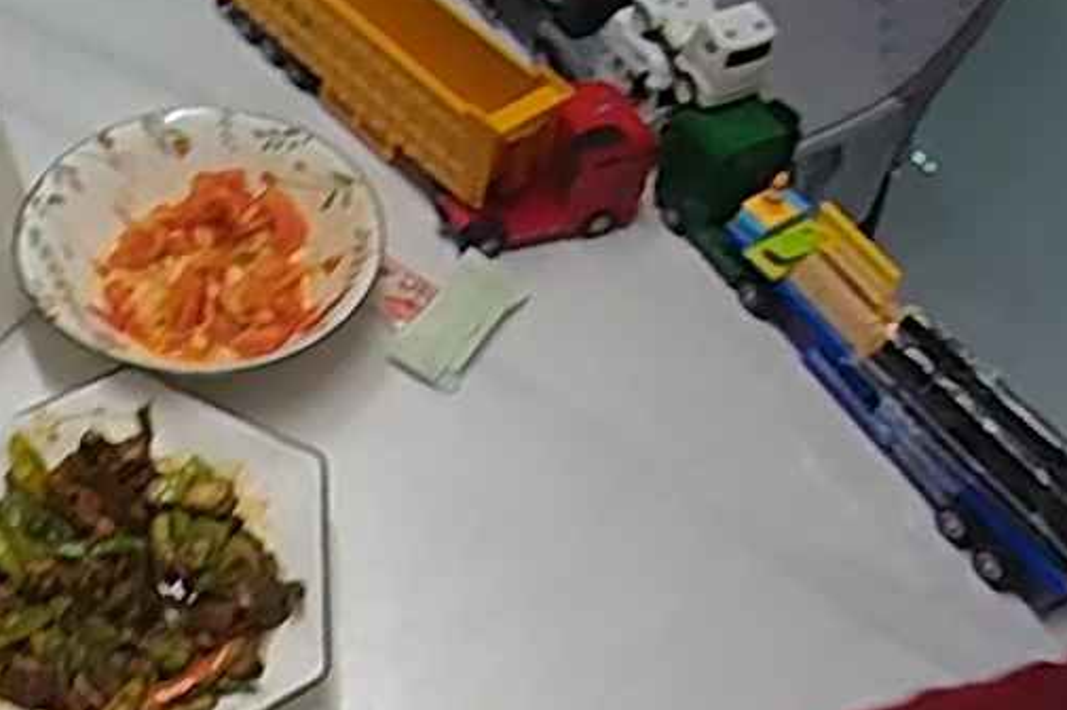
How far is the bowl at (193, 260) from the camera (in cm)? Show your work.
Opposite edges: (15, 241), (385, 241)
True size ≈ 20.7 cm
Size in pixels = 385 - 15 = 370 px
Focal length ≈ 1320 px
Depth = focal length × true size / size in pixels = 1320 × 20.7 / 370 = 73.8 cm
